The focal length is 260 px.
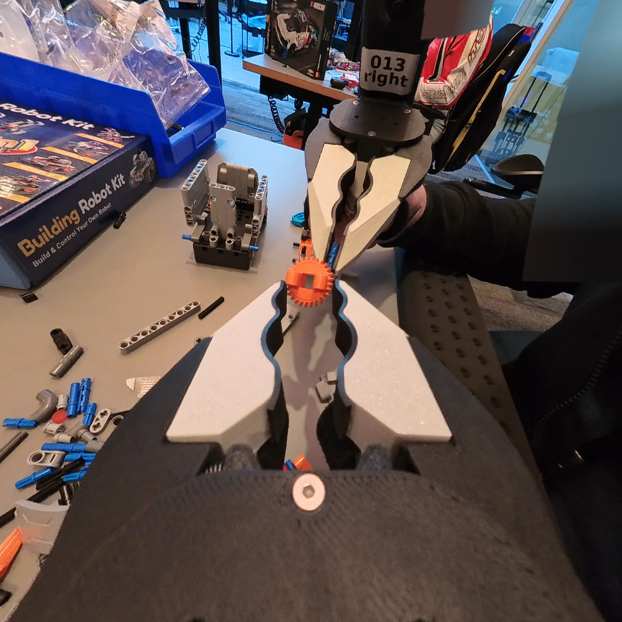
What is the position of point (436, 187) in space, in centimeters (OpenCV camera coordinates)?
(13.9, -13.7, 28.9)

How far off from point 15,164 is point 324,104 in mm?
1507

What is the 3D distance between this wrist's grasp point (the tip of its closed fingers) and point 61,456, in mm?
181

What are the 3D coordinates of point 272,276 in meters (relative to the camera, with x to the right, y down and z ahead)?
(-0.043, -0.040, 0.298)

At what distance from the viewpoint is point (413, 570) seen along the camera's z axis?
0.040m

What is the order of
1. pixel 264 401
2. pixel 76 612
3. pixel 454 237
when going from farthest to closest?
pixel 454 237, pixel 264 401, pixel 76 612

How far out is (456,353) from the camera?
0.825 feet

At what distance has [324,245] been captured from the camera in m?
0.157

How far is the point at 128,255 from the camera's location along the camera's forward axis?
27.4 cm

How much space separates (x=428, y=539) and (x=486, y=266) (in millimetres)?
368

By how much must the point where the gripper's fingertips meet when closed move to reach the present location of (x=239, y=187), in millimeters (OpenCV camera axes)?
(-86, -132, 159)

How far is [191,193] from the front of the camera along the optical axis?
0.824 feet

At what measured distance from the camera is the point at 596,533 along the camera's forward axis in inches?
7.16

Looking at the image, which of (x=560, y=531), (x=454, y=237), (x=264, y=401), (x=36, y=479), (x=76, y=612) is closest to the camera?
(x=76, y=612)

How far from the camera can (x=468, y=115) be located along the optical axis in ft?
4.763

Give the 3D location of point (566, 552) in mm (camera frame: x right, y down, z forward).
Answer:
(187, 177, 191)

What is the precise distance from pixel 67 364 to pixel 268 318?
18.6 centimetres

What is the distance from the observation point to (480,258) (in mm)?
326

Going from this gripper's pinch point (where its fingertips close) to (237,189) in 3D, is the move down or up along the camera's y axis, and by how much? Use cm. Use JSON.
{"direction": "up", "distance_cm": 13.0}

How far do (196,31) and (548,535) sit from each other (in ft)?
15.416

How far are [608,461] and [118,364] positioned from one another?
1.209 feet

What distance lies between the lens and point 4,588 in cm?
12.5

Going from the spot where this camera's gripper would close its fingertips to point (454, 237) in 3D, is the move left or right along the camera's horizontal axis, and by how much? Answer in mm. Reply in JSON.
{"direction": "right", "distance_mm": 169}

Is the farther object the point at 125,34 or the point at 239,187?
the point at 125,34

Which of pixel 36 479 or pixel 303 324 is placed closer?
pixel 36 479

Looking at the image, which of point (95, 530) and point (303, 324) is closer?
point (95, 530)

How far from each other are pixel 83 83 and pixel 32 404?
0.351 meters
